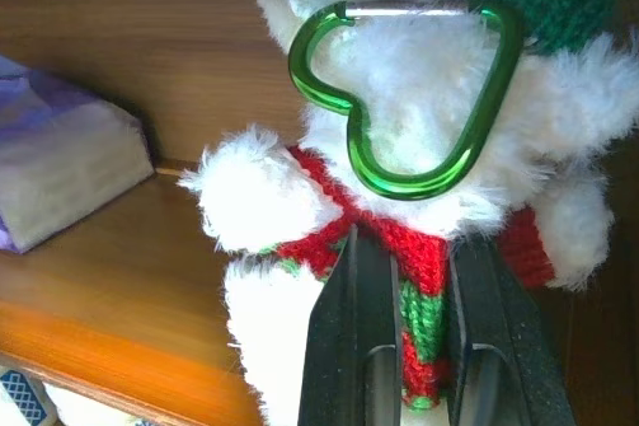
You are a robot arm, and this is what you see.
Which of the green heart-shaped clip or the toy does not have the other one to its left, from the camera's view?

the toy

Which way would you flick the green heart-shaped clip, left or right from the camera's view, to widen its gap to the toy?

right

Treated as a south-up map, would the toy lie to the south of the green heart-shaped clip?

no

